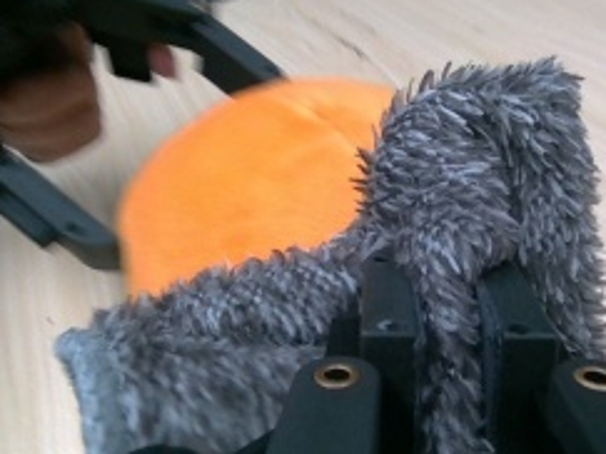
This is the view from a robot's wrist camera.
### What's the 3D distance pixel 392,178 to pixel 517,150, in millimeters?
Approx. 22 millimetres

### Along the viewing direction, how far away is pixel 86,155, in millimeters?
Approx. 372 millimetres

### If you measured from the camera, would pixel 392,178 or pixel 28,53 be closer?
Pixel 392,178

